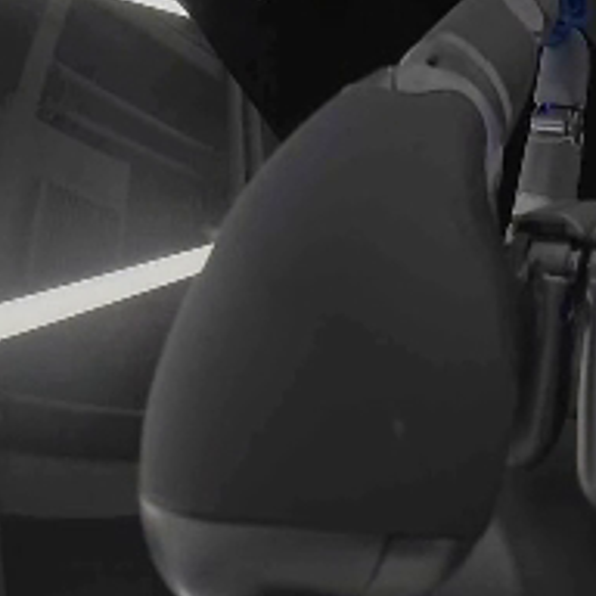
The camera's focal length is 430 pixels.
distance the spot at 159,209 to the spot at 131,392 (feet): 3.0
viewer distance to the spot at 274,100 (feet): 5.0
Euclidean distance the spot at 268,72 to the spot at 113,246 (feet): 4.3
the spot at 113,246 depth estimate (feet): 7.6
